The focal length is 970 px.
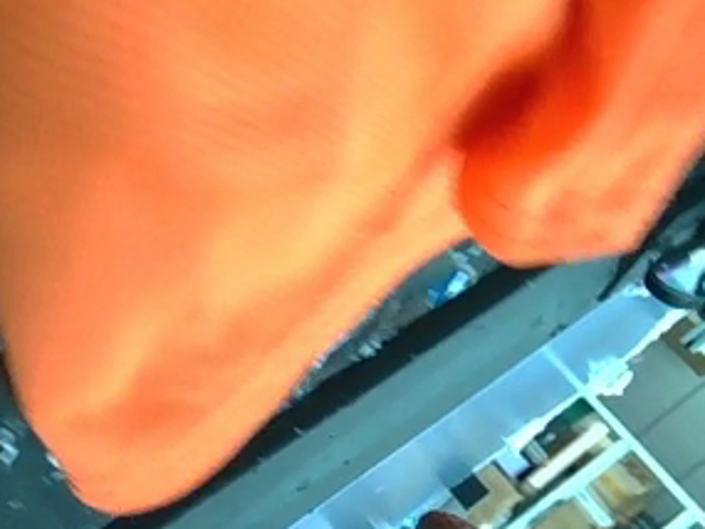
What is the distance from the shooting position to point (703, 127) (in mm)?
178

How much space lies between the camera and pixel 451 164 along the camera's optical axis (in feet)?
0.620

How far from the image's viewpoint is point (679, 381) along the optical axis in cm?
460.2

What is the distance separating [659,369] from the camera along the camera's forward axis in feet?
15.173

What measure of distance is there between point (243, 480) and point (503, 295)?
0.376ft

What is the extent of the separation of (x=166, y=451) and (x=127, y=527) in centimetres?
12.1

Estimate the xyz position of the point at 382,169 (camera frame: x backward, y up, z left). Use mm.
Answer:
(-172, 16, -5)

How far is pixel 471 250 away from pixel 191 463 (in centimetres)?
12.7

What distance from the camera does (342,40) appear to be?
0.433 ft

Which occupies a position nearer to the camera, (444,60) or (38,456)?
(444,60)

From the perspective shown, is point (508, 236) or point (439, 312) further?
point (439, 312)

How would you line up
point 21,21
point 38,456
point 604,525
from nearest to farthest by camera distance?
point 21,21
point 38,456
point 604,525

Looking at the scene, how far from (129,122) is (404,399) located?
282 mm

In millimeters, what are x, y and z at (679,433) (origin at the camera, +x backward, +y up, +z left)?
(-4488, -766, -1434)

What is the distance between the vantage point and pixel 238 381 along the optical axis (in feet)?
0.564

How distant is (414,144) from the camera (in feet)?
0.565

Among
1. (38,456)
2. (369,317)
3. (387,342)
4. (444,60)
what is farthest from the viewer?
(387,342)

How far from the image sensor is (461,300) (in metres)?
0.334

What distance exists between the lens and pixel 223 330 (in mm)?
161

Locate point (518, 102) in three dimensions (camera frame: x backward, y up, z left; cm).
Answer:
(-17.4, 2.7, -2.7)

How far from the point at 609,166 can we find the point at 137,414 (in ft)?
0.296

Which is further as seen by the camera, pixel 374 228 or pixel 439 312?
pixel 439 312

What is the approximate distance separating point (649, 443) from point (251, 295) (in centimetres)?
456.7
